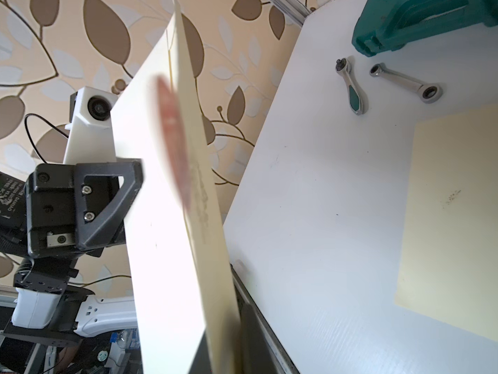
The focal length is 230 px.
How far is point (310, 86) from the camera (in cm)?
56.2
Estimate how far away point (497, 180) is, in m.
0.227
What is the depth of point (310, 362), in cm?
34.0
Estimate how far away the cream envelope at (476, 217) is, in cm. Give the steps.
True size: about 21.4 cm
Opposite edges: (476, 109), (476, 334)
Size in pixels = 334 - 109 = 225 px
Distance from the camera = focal length * true size / size in pixels = 230 * 21.4 / 225 = 21.9 cm
